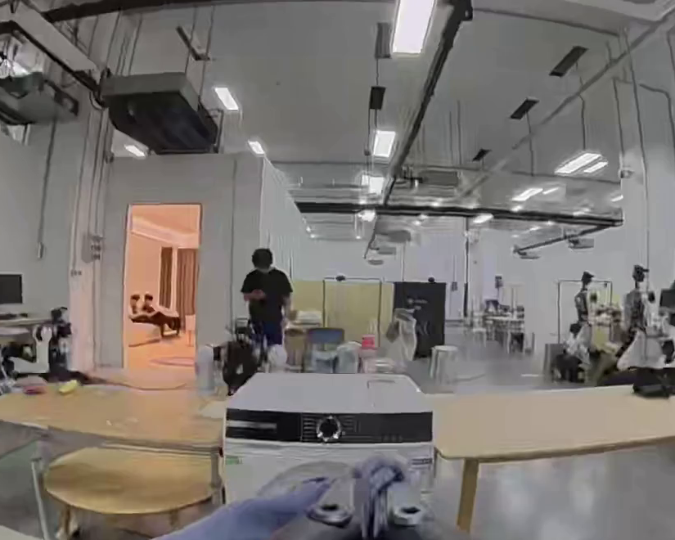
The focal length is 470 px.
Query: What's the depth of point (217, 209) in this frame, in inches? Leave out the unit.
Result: 245.2
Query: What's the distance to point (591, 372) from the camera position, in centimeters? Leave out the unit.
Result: 506.4
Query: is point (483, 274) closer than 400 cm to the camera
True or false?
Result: false
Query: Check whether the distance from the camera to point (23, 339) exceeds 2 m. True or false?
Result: true
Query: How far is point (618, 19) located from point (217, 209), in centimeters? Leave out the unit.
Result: 626.5
